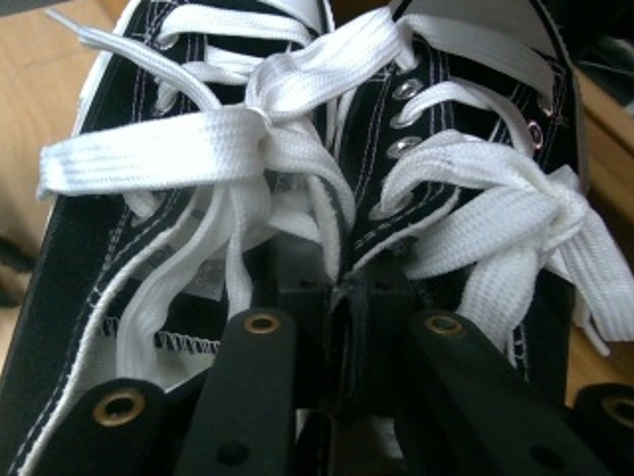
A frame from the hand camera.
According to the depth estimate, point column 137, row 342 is 4 inches from the camera.
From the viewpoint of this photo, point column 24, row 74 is 16 inches away.
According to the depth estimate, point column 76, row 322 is 4 inches from the camera.
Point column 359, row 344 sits 3 inches from the camera.
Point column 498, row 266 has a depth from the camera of 4 inches.
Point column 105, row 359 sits 4 inches from the camera.
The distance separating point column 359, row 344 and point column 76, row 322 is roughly 3 inches.
